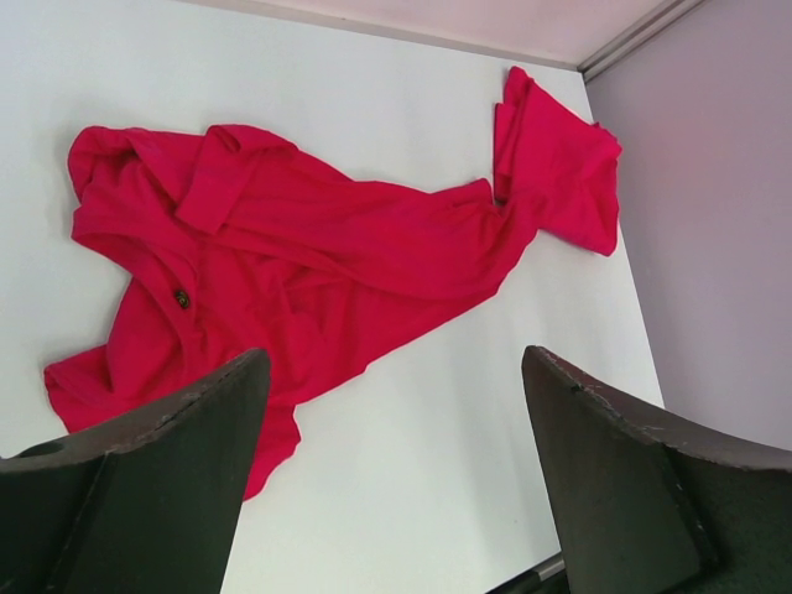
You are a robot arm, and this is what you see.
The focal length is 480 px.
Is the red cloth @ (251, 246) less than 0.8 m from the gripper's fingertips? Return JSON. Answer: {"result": true}
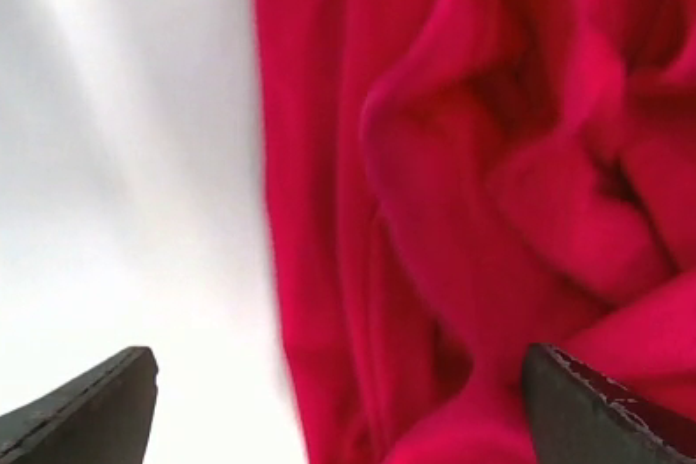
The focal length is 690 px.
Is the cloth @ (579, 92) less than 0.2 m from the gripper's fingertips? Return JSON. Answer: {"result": true}
